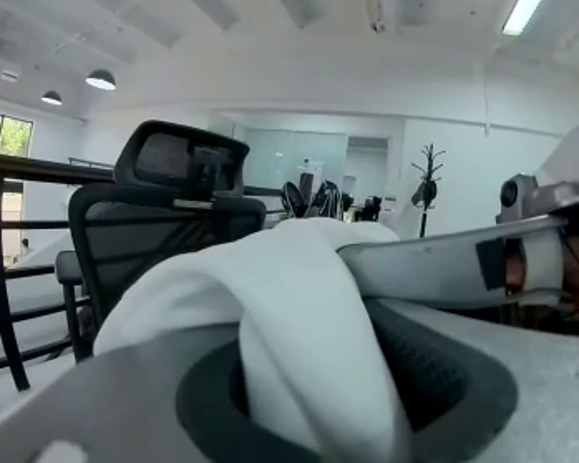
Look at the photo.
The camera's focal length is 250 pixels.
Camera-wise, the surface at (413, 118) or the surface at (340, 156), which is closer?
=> That would be the surface at (413, 118).
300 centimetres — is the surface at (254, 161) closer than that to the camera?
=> no
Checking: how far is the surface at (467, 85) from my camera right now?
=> 226 centimetres or so.
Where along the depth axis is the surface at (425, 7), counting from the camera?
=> Maybe 193 centimetres.
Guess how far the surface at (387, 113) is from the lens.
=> Around 276 centimetres.
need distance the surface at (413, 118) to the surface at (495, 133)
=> That's roughly 108 centimetres.
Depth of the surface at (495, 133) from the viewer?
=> Depth: 227 centimetres.
